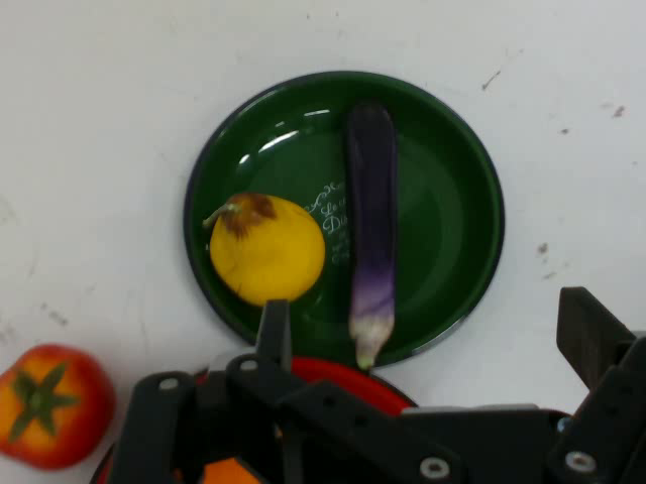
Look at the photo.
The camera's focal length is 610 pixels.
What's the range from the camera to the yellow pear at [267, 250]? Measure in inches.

Roughly 14.5 inches from the viewpoint.

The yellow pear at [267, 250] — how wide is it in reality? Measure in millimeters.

Roughly 71 millimeters.

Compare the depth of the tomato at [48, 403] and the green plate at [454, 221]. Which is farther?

It's the green plate.

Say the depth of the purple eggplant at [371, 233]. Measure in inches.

I'd say 16.1 inches.

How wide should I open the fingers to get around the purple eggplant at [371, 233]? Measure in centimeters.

Somewhere near 3.1 centimeters.

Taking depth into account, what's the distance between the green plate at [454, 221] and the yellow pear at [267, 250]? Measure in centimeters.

My estimate is 14.9 centimeters.

